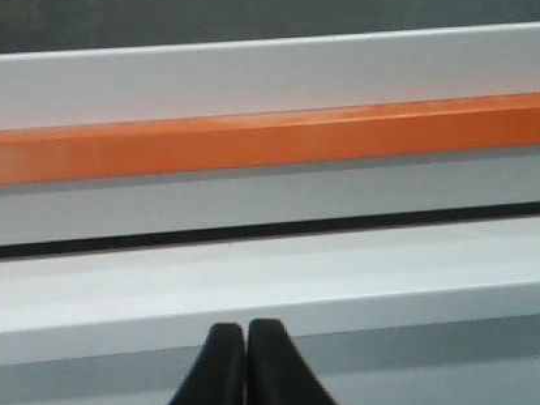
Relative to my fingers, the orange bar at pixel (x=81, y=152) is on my left.
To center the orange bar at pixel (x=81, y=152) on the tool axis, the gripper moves 7.6 cm left and 2.1 cm down.
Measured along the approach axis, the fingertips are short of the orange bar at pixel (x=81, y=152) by 19.6 cm.
